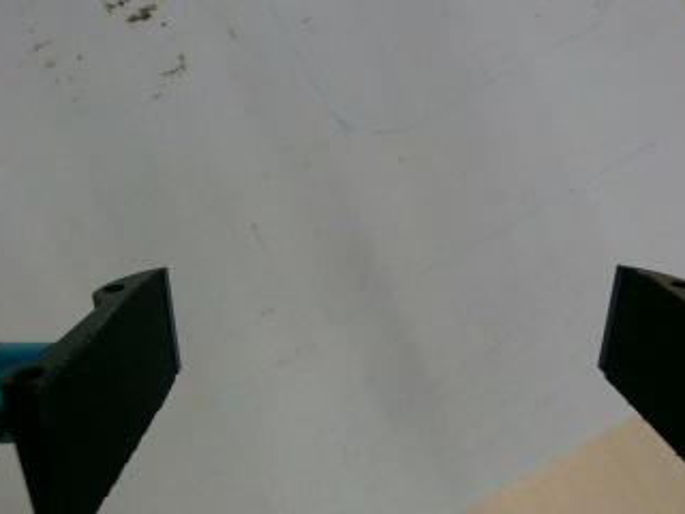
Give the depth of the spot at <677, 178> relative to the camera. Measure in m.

0.259m

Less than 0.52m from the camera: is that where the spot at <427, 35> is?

yes

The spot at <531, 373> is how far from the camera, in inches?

9.9in

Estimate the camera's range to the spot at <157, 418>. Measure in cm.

23.8cm

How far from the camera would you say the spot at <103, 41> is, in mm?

238mm

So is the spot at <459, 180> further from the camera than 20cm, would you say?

yes

